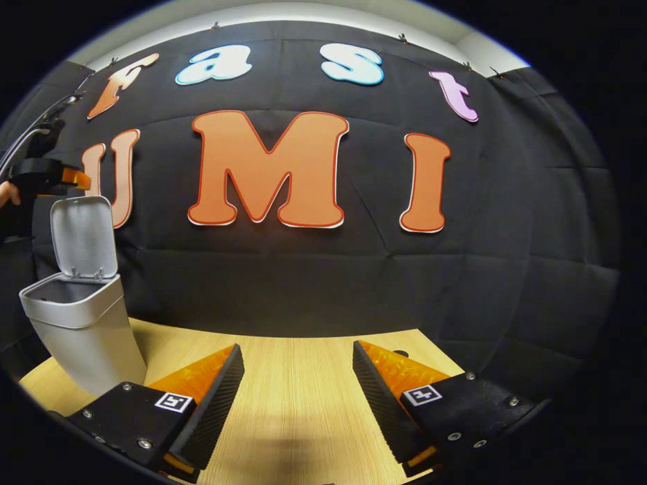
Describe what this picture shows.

A fisheye view shows a two-fingered gripper over a light wooden table, with a grey bin on the left and colourful letters spelling "Fast UMI" on a black cloth backdrop.

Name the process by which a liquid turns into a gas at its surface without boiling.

Evaporation

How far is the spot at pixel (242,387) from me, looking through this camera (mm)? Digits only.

353

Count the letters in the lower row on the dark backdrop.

There are three letters in the lower row.

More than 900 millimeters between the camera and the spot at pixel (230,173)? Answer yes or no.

no

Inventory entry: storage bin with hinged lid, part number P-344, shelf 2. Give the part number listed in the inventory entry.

The part number is P-344.

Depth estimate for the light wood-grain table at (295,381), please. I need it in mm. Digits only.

404

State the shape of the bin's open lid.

Rectangular with rounded corners

